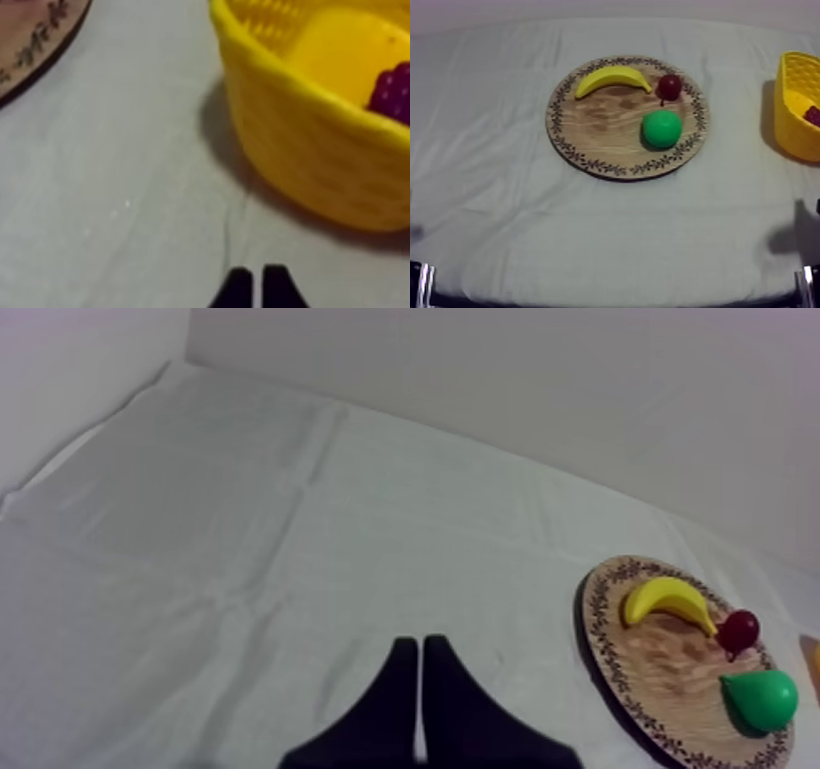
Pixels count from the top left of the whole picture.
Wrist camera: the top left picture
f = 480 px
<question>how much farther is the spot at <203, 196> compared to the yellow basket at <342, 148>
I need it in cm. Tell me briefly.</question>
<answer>Around 8 centimetres deeper.</answer>
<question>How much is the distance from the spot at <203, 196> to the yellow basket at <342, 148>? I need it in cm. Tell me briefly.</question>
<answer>Approximately 11 centimetres.</answer>
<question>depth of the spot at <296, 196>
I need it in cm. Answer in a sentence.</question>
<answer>Its depth is about 25 centimetres.</answer>
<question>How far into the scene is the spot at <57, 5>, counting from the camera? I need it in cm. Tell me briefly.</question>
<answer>Maybe 35 centimetres.</answer>
